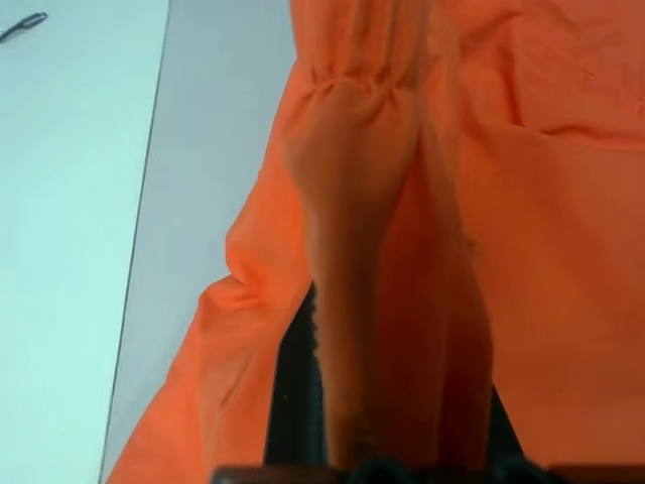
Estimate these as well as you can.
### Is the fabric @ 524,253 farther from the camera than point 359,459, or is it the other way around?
The fabric @ 524,253 is further away.

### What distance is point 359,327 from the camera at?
The camera is 8.4 cm from point 359,327.

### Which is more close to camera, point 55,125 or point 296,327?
Point 296,327 is nearer the lens.

